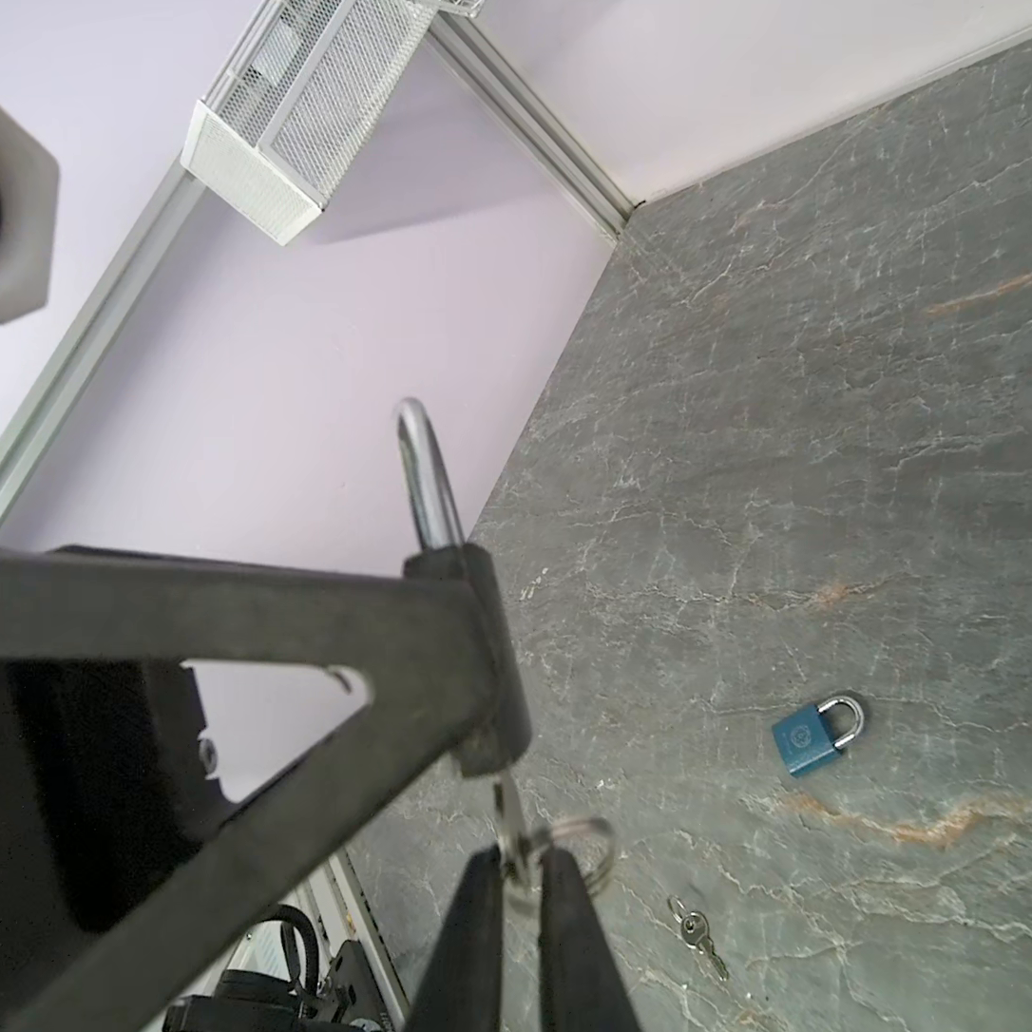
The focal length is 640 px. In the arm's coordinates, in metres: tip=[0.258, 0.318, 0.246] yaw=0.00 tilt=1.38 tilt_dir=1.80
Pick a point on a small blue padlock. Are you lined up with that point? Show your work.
Small blue padlock: pixel (808, 743)
Spot straight below the gripper: (511, 888)
Error right in the picture ≈ -0.040 m (measured parallel to the ground, though from here the point appears right of the landing spot)
Error up in the picture ≈ 0.115 m
Picture right, in the arm's axes = (cos(yaw), sin(yaw)) = (cos(0.00), sin(0.00)) = (1.000, 0.000)
Picture up, in the arm's axes = (-sin(yaw), cos(yaw)) = (0.000, 1.000)
Move = error right · picture right + error up · picture up = -0.040 · (1.000, 0.000) + 0.115 · (0.000, 1.000) = (-0.040, 0.115) m
New position = tip + move = (0.258, 0.318) + (-0.040, 0.115) = (0.218, 0.433) m
Length of the move = √((-0.040)² + 0.115²) = 0.122 m
Lined up (within 0.02 m)? 0.122 ≥ 0.02, so no
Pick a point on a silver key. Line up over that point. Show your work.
Silver key: pixel (694, 926)
Spot straight below the gripper: (511, 888)
Error right in the picture ≈ -0.128 m (measured parallel to the ground, though from here the point appears right of the landing spot)
Error up in the picture ≈ 0.064 m (measured parallel to the ground, though from here the point appears below the landing spot)
Picture right, in the arm's axes = (cos(yaw), sin(yaw)) = (cos(0.00), sin(0.00)) = (1.000, 0.000)
Picture up, in the arm's axes = (-sin(yaw), cos(yaw)) = (0.000, 1.000)
Move = error right · picture right + error up · picture up = -0.128 · (1.000, 0.000) + 0.064 · (0.000, 1.000) = (-0.128, 0.064) m
New position = tip + move = (0.258, 0.318) + (-0.128, 0.064) = (0.130, 0.382) m
Length of the move = √((-0.128)² + 0.064²) = 0.143 m
Lined up before moving (within 0.02 m)? 0.143 ≥ 0.02, so no
